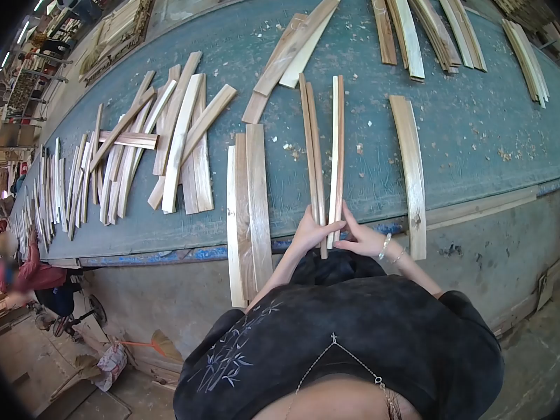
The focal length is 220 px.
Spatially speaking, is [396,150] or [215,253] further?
[215,253]

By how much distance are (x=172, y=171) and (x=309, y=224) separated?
40.2cm

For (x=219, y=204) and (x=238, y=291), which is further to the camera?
(x=219, y=204)

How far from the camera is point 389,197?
47.8 cm

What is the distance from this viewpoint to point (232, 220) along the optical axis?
519 millimetres

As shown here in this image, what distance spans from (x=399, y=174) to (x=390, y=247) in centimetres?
23.6

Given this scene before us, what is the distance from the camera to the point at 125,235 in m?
0.630

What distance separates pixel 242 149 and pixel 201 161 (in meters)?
0.126

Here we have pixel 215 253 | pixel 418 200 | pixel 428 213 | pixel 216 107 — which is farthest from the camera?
pixel 215 253

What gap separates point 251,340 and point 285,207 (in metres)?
0.366

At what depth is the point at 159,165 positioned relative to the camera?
55.3 centimetres

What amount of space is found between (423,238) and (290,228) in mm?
323

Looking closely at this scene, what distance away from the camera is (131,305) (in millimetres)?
1706

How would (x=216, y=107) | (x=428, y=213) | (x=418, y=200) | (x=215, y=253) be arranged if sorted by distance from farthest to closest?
(x=215, y=253) → (x=216, y=107) → (x=428, y=213) → (x=418, y=200)

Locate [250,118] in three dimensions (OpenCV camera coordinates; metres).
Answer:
(-0.079, -0.238, 0.524)

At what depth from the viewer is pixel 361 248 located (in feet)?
1.247

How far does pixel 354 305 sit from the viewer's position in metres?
0.207

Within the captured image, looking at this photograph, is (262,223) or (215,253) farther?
(215,253)

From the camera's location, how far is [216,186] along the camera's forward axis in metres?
0.573

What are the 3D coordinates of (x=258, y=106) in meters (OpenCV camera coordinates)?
(-0.058, -0.270, 0.516)

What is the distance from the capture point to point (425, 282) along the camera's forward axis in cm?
30.5

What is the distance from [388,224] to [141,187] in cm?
77.0

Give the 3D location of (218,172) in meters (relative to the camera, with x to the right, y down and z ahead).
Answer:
(-0.168, -0.103, 0.570)
